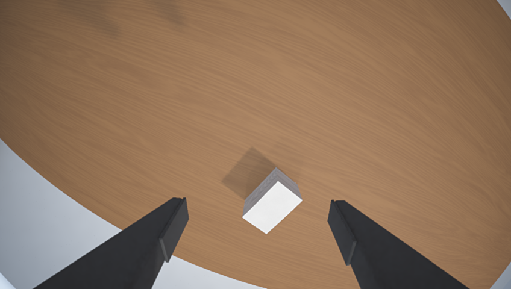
Along the approach axis only, how far from the fingertips to the block? Around 10.9 cm.
Before grasping pixel (x=147, y=81), what lateral and vertical alignment move is needed? 11.9 cm left, 5.6 cm up.
Sideways distance, fingertips to the block? 1.2 cm right.
What's the lateral misalignment of pixel (x=97, y=82) relative to the jaws? 19.1 cm left.
Given the gripper's current pointing direction, how far ahead of the fingertips is pixel (x=222, y=173)? Around 14.5 cm.
